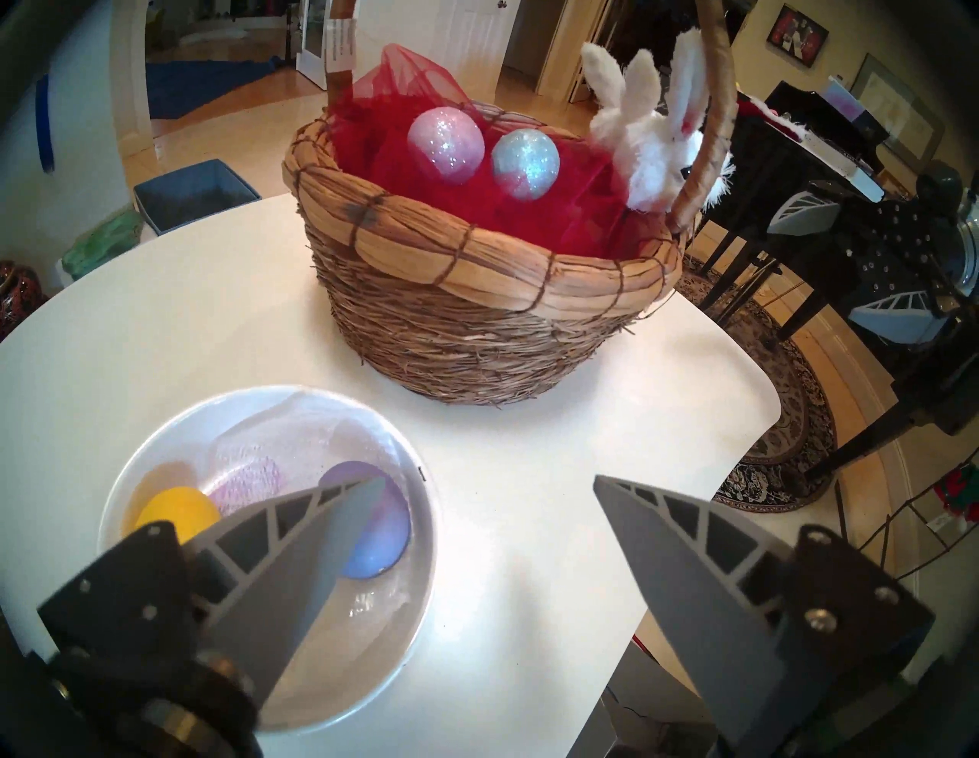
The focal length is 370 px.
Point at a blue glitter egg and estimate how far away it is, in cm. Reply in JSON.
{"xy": [525, 163], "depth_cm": 19.6}
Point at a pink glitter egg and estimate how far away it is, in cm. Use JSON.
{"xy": [447, 144], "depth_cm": 17.5}
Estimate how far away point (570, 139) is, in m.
0.26
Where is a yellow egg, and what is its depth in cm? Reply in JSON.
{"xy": [179, 513], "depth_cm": 12.5}
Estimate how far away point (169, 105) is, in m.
2.03
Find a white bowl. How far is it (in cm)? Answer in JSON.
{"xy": [366, 662], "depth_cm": 13.5}
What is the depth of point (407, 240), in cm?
14.1
